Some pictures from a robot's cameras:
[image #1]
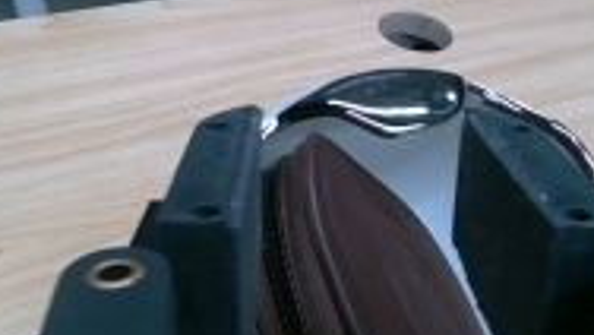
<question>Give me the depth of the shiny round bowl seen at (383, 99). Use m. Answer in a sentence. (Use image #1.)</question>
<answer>In camera coordinates, the shiny round bowl seen at (383, 99) has a depth of 0.19 metres.</answer>
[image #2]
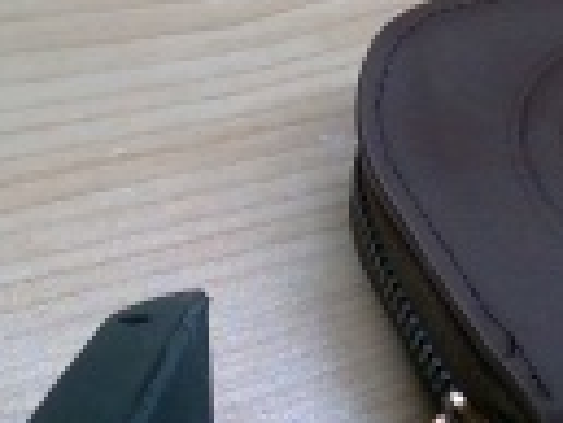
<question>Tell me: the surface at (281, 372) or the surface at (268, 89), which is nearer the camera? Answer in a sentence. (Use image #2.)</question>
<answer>Between the surface at (281, 372) and the surface at (268, 89), the lens is nearest to the surface at (281, 372).</answer>
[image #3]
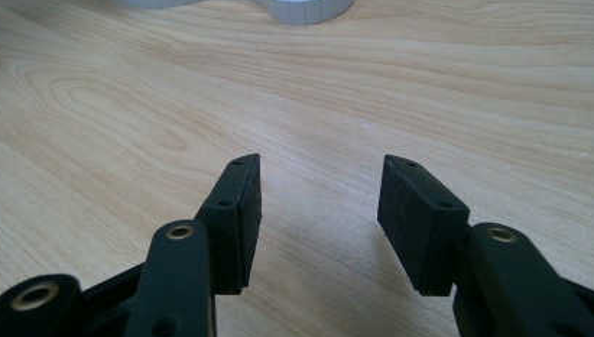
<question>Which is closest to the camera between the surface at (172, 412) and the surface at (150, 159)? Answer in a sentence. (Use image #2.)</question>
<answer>Comparing the surface at (172, 412) and the surface at (150, 159), the smaller distance from the camera belongs to the surface at (172, 412).</answer>
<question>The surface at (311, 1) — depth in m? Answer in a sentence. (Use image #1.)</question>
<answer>The distance between the lens and the surface at (311, 1) is 0.46 metres.</answer>
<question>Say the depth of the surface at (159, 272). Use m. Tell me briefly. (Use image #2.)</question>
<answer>The camera depth at the surface at (159, 272) is 0.15 metres.</answer>
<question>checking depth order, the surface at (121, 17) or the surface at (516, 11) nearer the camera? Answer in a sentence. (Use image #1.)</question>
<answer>Of the surface at (121, 17) and the surface at (516, 11), the lower depth value goes to the surface at (121, 17).</answer>
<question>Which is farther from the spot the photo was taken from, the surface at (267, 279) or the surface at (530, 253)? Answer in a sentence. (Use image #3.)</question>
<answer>Depth comparison of the surface at (267, 279) and the surface at (530, 253): the farther is the surface at (267, 279).</answer>
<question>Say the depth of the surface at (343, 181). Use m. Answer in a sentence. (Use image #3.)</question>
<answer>Judging by eye, the surface at (343, 181) is 0.13 metres from the camera.</answer>
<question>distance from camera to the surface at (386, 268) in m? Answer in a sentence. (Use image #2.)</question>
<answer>Along the camera's viewing axis, the surface at (386, 268) is 0.14 metres out.</answer>
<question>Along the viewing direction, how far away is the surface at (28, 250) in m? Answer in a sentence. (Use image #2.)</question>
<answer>The estimated depth of the surface at (28, 250) from the camera is 0.15 metres.</answer>
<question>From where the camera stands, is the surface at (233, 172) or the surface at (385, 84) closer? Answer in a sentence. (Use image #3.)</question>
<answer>Out of the surface at (233, 172) and the surface at (385, 84), closest to the camera is the surface at (233, 172).</answer>
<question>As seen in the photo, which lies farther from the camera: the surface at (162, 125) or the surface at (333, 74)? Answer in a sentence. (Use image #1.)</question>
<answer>Measured from the camera, the farther of the surface at (162, 125) and the surface at (333, 74) is the surface at (333, 74).</answer>
